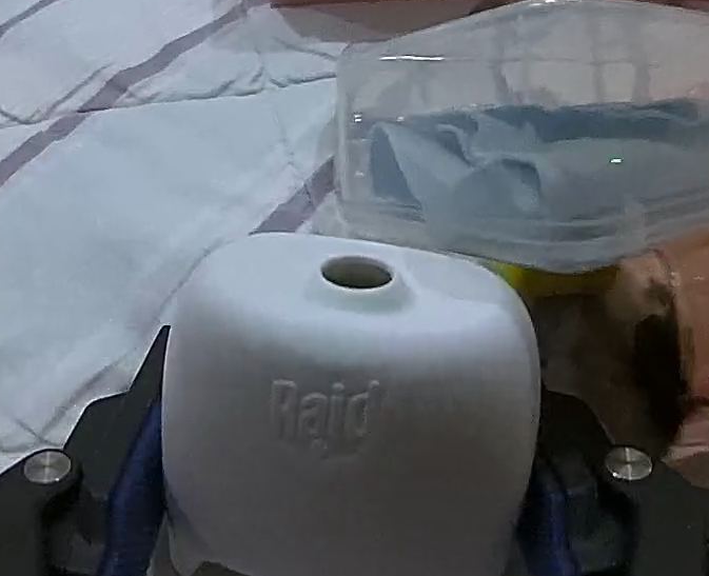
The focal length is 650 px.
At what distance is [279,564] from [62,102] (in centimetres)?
13.8

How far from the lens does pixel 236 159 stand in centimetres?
15.3

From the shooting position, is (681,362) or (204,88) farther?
(204,88)

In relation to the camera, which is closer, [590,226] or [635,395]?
[590,226]

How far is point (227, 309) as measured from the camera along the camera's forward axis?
0.081 metres

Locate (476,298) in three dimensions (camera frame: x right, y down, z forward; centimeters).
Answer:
(1.5, 0.2, 8.1)

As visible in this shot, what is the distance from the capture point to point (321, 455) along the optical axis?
8.0 centimetres

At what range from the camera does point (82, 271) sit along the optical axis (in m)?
0.132

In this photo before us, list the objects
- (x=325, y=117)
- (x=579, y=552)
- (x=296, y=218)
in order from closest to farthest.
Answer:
(x=579, y=552) < (x=296, y=218) < (x=325, y=117)

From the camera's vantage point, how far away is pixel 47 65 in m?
0.173

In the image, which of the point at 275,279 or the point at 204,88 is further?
the point at 204,88

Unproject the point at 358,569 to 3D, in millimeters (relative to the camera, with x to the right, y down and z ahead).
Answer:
(1, 40, 86)

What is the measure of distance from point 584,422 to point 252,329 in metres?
0.051

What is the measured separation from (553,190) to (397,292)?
2.4 cm

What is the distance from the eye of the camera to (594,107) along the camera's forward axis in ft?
0.263

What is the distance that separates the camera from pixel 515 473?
81 millimetres

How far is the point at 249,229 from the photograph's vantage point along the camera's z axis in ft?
0.461

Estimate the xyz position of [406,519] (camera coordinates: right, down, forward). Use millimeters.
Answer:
(7, 31, 82)

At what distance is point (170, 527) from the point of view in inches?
3.72

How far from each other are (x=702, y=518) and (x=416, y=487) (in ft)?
0.122

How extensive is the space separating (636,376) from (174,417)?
0.082 m

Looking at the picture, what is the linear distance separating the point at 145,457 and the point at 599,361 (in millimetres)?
84

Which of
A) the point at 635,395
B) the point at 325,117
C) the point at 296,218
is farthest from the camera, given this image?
the point at 325,117
